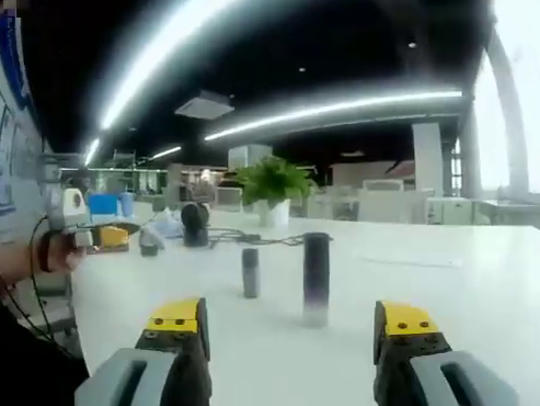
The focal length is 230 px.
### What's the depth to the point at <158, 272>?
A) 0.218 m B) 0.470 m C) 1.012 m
B

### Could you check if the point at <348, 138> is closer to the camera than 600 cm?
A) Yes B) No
A

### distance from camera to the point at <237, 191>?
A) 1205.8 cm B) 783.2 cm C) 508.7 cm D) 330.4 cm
D

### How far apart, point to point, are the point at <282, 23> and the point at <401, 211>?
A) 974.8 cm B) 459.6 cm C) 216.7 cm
C

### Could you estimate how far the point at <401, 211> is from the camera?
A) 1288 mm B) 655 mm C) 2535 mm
A

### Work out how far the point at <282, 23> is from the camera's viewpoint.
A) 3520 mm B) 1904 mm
B

